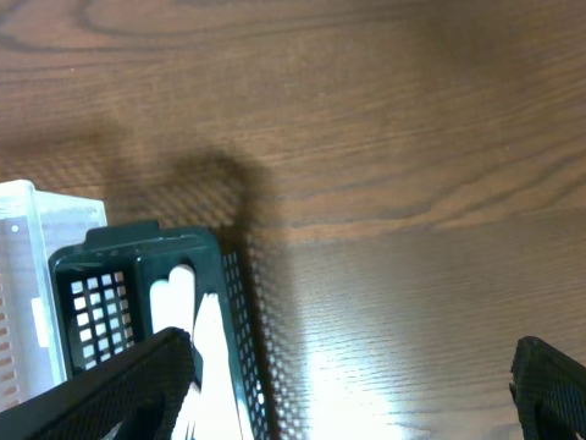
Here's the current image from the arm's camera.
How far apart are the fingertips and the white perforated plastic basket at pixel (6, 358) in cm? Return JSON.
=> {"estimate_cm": 41.5}
